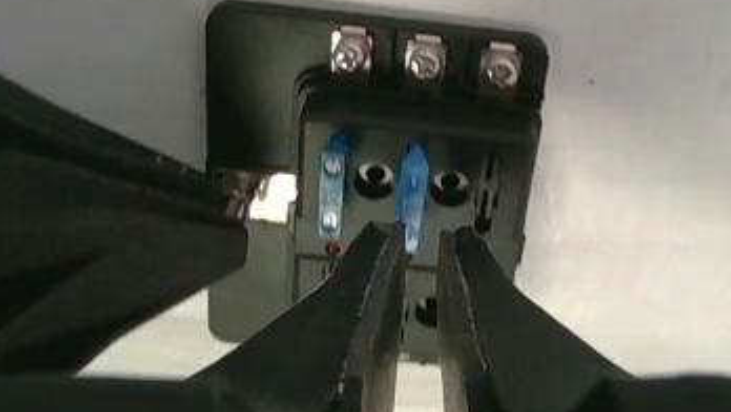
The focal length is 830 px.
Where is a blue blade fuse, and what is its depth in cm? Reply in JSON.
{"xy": [414, 181], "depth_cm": 16.2}
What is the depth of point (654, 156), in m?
0.18
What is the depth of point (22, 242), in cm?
12.4
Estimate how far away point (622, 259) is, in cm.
19.5
